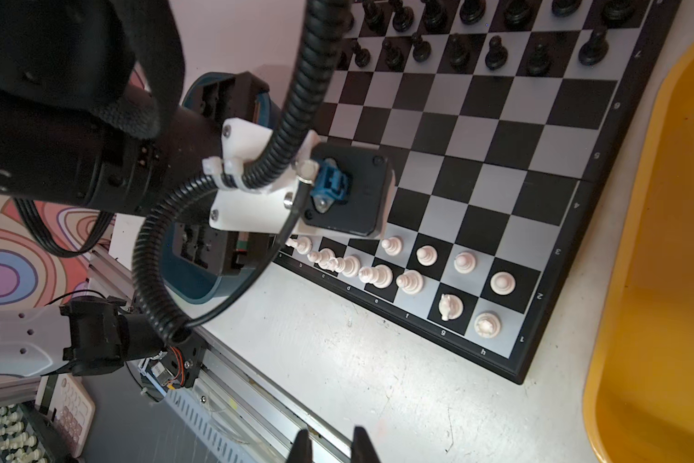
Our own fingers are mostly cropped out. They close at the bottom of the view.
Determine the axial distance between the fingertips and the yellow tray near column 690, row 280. The along-axis distance from the fingertips to the yellow tray near column 690, row 280 works out to 10.6 cm.
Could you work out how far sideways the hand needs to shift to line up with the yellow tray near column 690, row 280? With respect to the gripper tips, the lateral displacement of the yellow tray near column 690, row 280 is 23.0 cm right.
